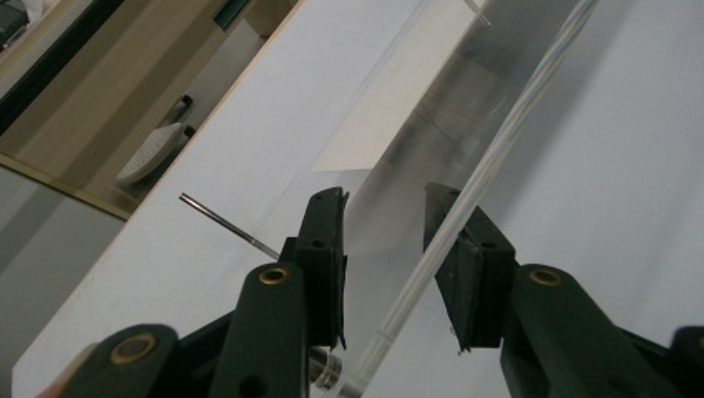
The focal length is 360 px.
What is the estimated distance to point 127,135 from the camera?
1.27m

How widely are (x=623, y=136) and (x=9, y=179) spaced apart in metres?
1.45

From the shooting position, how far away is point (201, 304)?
29.6 centimetres

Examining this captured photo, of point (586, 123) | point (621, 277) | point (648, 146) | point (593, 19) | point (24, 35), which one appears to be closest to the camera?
point (621, 277)

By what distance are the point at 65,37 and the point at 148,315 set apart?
33.01 inches

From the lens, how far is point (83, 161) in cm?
119.6

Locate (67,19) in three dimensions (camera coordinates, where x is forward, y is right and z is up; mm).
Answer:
(1022, -815, 516)

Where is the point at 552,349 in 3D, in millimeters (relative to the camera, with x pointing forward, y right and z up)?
(55, 31, -23)

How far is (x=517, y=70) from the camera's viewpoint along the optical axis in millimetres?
252

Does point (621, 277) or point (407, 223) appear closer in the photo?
point (621, 277)

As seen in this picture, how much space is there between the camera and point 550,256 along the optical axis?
184 millimetres

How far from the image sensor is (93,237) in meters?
1.25

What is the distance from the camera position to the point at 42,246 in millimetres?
1152

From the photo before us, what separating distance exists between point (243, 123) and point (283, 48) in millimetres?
117

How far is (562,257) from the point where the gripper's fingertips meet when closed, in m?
0.12

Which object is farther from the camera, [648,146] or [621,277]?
[648,146]

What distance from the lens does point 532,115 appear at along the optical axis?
9.02 inches

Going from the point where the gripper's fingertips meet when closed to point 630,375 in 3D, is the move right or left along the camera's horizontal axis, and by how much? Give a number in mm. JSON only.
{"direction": "right", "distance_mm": 28}

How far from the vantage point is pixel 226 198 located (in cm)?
35.2

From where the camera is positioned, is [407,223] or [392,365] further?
[407,223]

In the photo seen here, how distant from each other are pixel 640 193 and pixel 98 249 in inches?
60.16

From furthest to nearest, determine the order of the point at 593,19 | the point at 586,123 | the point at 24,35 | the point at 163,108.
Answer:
the point at 163,108 → the point at 24,35 → the point at 593,19 → the point at 586,123

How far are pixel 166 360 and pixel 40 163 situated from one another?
1.43 m

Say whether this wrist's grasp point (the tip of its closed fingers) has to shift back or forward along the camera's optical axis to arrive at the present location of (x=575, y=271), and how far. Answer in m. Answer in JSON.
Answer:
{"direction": "forward", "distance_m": 0.062}

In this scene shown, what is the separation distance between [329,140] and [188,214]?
0.571 ft

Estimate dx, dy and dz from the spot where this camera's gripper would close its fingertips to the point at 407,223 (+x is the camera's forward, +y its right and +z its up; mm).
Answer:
(122, 26, -8)

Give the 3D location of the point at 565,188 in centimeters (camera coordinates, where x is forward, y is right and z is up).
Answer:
(19.7, 11.7, 0.6)
